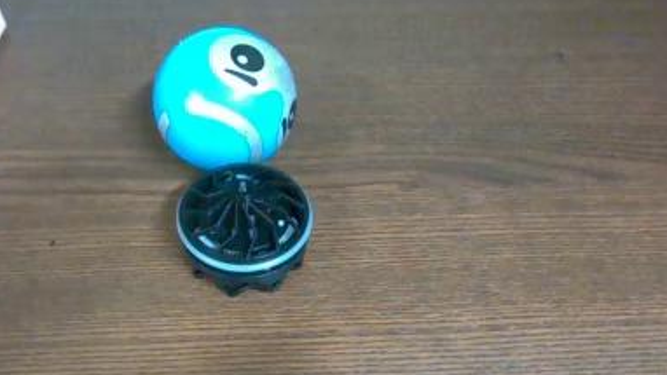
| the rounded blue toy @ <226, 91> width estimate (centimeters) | 5.7 |
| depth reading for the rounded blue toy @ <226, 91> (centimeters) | 21.5 |
